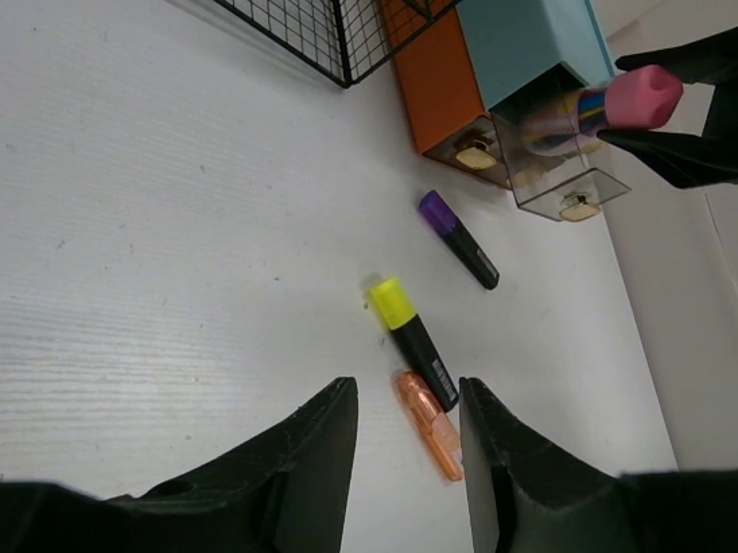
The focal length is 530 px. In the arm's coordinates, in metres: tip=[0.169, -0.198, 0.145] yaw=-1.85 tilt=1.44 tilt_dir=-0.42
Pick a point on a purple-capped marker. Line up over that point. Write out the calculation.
Purple-capped marker: pixel (435, 209)
Going straight down, the gripper lands at: (177, 471)
Error right in the picture ≈ 0.159 m
Error up in the picture ≈ 0.243 m
Picture right, in the arm's axes = (cos(yaw), sin(yaw)) = (cos(-1.85), sin(-1.85)) = (-0.276, -0.961)
Picture up, in the arm's axes = (-sin(yaw), cos(yaw)) = (0.961, -0.276)
Move = error right * picture right + error up * picture up = 0.159 * (-0.276, -0.961) + 0.243 * (0.961, -0.276) = (0.190, -0.220) m
Goal = tip + move = (0.169, -0.198) + (0.190, -0.220) = (0.359, -0.418) m
Length of the move = sqrt(0.190^2 + (-0.220)^2) = 0.291 m
Lined up to begin with (within 0.02 m)? 0.291 >= 0.02, so no
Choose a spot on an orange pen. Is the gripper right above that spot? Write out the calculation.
Orange pen: pixel (435, 427)
Going straight down, the gripper lands at: (177, 471)
Error right in the picture ≈ 0.163 m
Error up in the picture ≈ 0.056 m
Picture right, in the arm's axes = (cos(yaw), sin(yaw)) = (cos(-1.85), sin(-1.85)) = (-0.276, -0.961)
Picture up, in the arm's axes = (-sin(yaw), cos(yaw)) = (0.961, -0.276)
Move = error right * picture right + error up * picture up = 0.163 * (-0.276, -0.961) + 0.056 * (0.961, -0.276) = (0.009, -0.172) m
Goal = tip + move = (0.169, -0.198) + (0.009, -0.172) = (0.178, -0.370) m
Length of the move = sqrt(0.009^2 + (-0.172)^2) = 0.172 m
Lined up (within 0.02 m)? 0.172 >= 0.02, so no
